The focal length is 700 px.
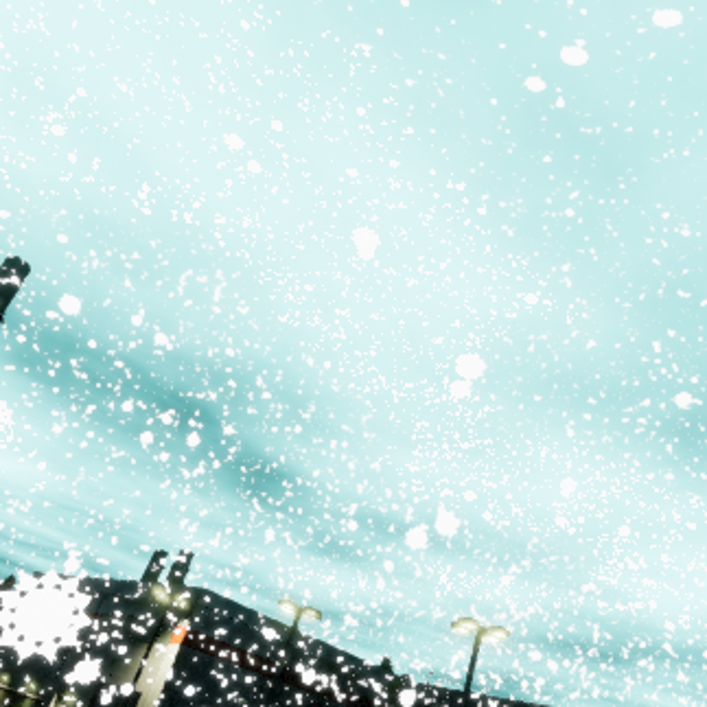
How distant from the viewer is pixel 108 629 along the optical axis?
47451mm

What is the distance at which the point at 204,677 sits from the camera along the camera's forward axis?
41953 millimetres

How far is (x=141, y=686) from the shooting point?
41444mm

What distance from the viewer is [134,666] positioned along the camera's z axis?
141ft

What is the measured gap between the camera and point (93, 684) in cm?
4471
